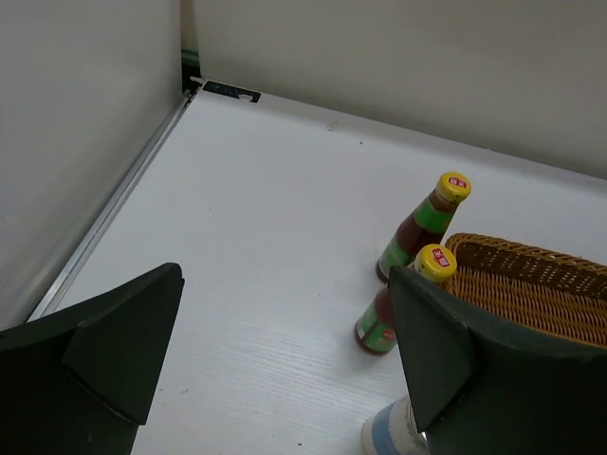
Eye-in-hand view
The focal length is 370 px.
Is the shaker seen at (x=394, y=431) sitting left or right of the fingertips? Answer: I'm going with right.
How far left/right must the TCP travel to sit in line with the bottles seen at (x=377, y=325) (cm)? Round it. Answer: Something like 9 cm to the right.
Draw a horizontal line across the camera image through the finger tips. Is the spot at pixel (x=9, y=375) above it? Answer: No.
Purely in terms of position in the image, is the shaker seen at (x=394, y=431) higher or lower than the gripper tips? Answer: In the image, the shaker seen at (x=394, y=431) appears lower than the gripper tips.
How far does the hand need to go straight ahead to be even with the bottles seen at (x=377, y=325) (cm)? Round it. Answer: 10 cm more.
